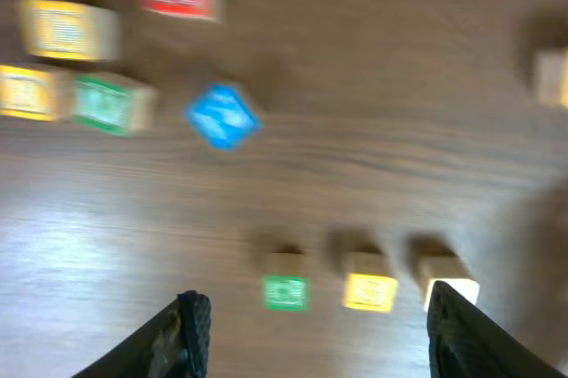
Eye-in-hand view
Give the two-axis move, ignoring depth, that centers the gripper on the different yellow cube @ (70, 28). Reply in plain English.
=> 0.137 metres left and 0.065 metres up, roughly.
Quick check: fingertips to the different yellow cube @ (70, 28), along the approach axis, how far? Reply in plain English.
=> About 0.150 metres.
